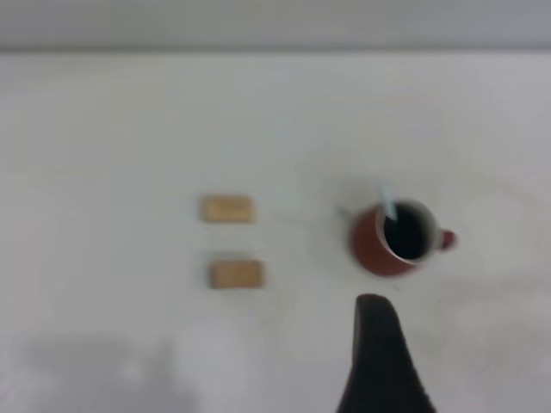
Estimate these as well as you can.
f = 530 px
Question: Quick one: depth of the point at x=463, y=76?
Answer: 81.7 centimeters

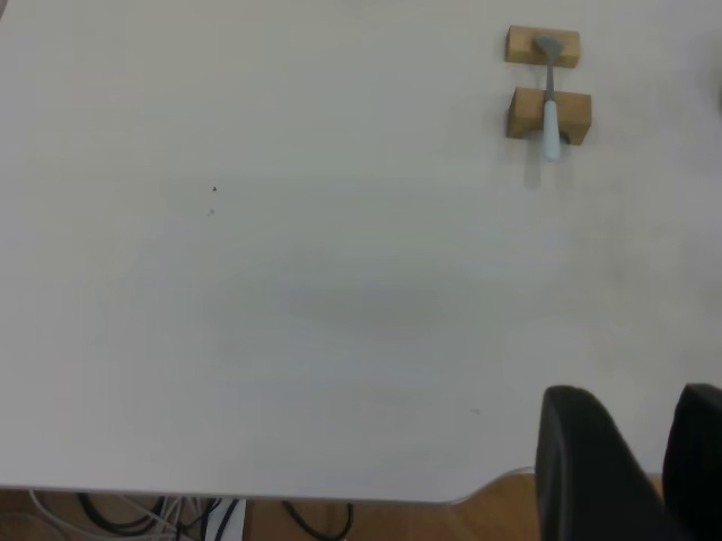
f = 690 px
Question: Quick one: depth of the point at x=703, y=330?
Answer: 66.0 centimeters

